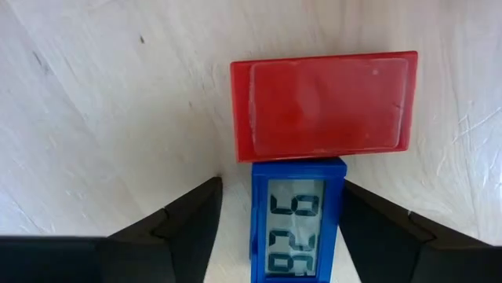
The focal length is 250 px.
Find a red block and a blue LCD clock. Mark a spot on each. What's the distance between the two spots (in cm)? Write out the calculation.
Red block: pixel (323, 106), depth ≈ 7.9 cm
Blue LCD clock: pixel (296, 224), depth ≈ 9.5 cm
Offset in the image plane ≈ 4.2 cm
Depth offset = 9.5 - 7.9 = 1.6 cm
Total distance = √(offset in the image plane² + depth offset²) = √(4.2² + 1.6²) = 4.5 cm
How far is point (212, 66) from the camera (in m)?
0.087
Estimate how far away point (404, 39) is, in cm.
8.7
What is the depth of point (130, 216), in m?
0.104
